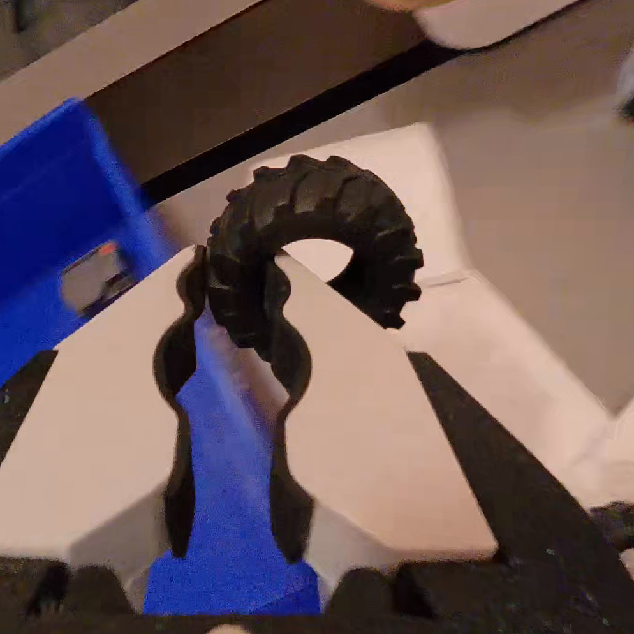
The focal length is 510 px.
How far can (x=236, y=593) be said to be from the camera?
287 millimetres

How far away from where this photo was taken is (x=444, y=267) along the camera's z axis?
30.2cm

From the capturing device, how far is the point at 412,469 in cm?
7.8

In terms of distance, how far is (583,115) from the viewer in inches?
12.42

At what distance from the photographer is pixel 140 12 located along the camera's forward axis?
37.5 centimetres

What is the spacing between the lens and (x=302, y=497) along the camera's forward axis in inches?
2.81

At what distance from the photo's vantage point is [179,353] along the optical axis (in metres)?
0.10

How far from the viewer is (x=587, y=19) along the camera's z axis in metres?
0.33

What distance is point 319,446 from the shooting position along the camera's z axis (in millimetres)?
79
